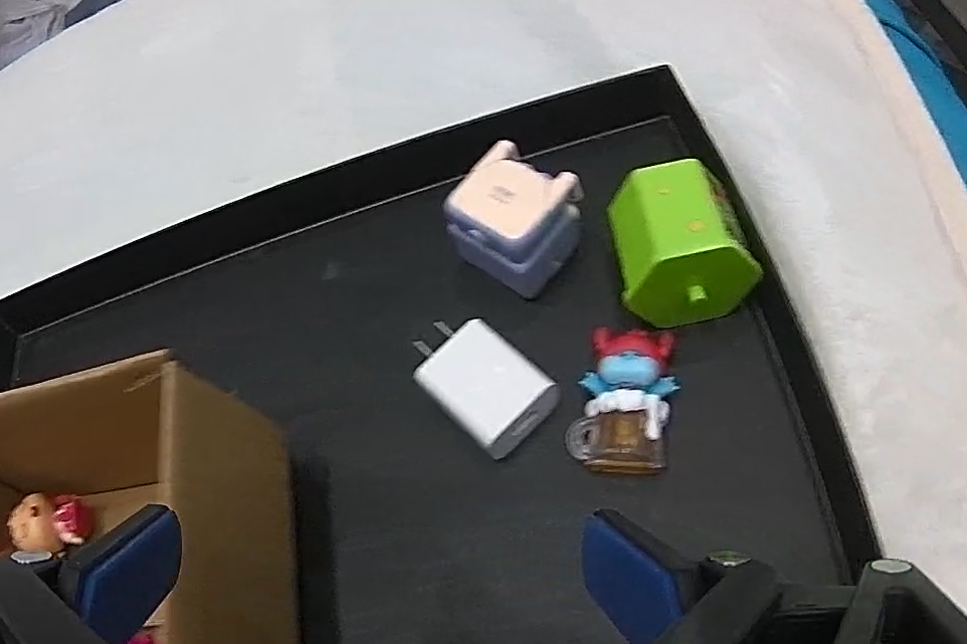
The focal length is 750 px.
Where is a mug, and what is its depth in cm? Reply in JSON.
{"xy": [624, 413], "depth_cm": 27.6}
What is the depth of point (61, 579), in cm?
9.3
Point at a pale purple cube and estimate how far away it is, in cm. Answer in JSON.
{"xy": [514, 217], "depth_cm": 30.2}
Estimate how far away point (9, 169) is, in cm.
52.7
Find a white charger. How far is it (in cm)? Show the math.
Position in the image: (489, 400)
Opposite edges: (443, 341), (534, 429)
Size in pixels = √((534 - 443)² + (429 - 341)²) = 127 px
Actual size ≈ 5.3 cm
Distance = focal length · actual size / size in pixels = 750 · 5.3 / 127 = 31.3 cm
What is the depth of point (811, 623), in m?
0.078
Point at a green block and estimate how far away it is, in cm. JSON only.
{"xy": [680, 252], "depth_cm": 26.4}
